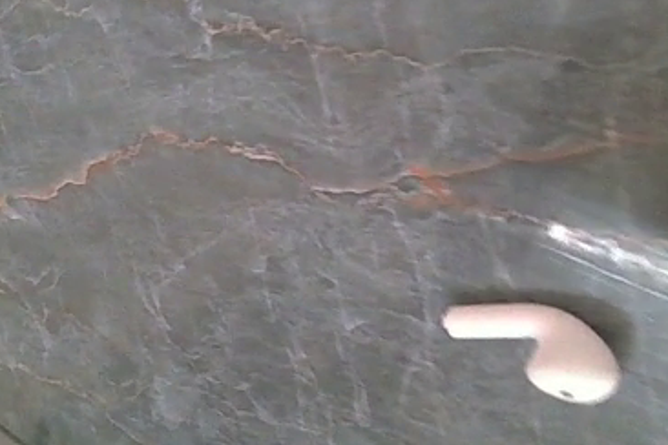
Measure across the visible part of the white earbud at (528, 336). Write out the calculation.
Physical span ≈ 2.9 cm
Opposite edges: (476, 304), (615, 388)
Span in pixels = √((615 - 476)² + (388 - 304)²) = 162 px
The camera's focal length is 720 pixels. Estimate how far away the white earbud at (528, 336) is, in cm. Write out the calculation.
Depth = focal length × physical span / span in pixels = 720 × 2.9 / 162 = 12.9 cm
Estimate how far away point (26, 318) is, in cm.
25.1
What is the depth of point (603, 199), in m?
0.118
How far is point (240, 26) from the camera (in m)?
0.144
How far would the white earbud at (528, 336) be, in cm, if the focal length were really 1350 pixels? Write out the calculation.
Depth = focal length × physical span / span in pixels = 1350 × 2.9 / 162 = 24.2 cm
